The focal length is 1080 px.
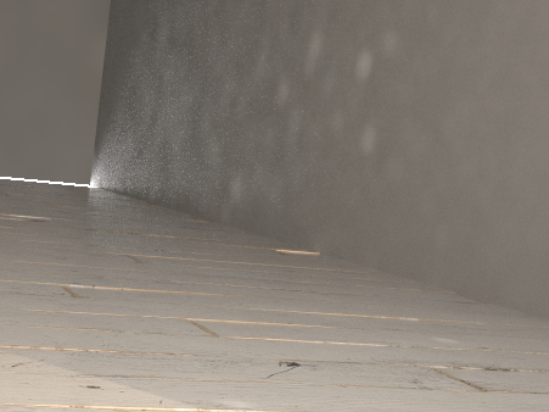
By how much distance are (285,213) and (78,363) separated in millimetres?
2505

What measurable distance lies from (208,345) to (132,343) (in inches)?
5.3

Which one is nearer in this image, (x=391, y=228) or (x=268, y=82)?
(x=391, y=228)

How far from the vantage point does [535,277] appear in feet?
8.94

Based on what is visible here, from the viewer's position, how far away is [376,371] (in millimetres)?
1749

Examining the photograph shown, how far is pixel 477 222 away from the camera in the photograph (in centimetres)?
294

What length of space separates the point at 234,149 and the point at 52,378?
3.10 meters

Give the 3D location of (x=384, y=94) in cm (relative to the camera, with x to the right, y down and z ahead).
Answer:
(34, -35, 341)

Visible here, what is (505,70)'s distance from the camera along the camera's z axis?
2874 millimetres

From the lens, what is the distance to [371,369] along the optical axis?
1.75m

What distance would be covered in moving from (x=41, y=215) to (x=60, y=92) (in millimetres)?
2578

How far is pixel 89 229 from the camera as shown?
354 centimetres

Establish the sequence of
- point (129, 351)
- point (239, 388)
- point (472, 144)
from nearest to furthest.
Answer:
point (239, 388) < point (129, 351) < point (472, 144)

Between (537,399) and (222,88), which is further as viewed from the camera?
(222,88)

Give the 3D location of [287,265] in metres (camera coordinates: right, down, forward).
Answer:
(0.04, 0.17, 3.18)

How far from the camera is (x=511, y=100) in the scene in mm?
2844

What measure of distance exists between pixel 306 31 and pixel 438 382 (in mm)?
2389

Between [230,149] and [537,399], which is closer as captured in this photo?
[537,399]

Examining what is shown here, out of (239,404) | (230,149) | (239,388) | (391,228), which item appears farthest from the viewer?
(230,149)

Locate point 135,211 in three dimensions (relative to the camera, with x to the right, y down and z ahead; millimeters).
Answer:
(-599, 25, 4650)

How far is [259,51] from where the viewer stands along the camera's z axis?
430cm

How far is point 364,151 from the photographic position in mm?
3500

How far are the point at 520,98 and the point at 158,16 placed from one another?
303cm
